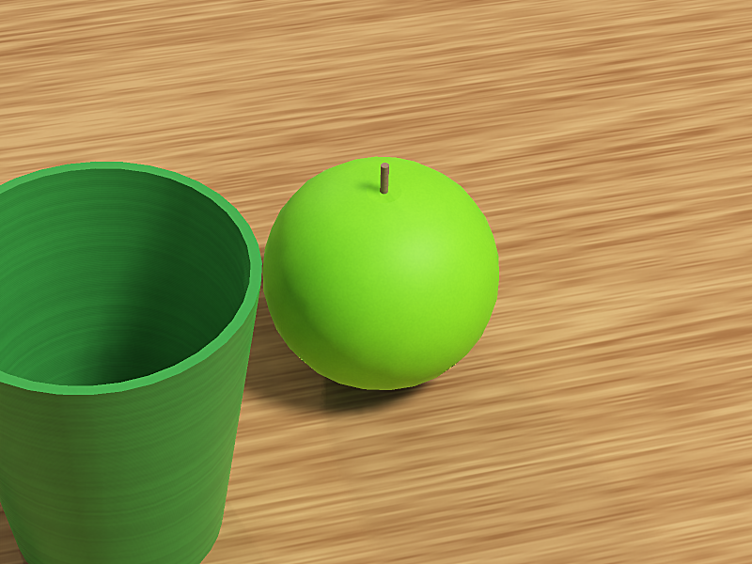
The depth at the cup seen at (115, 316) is fifty-six centimetres.
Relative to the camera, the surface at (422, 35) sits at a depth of seventy-four centimetres.
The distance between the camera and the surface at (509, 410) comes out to sixty centimetres.
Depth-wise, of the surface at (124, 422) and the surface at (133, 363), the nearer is the surface at (124, 422).
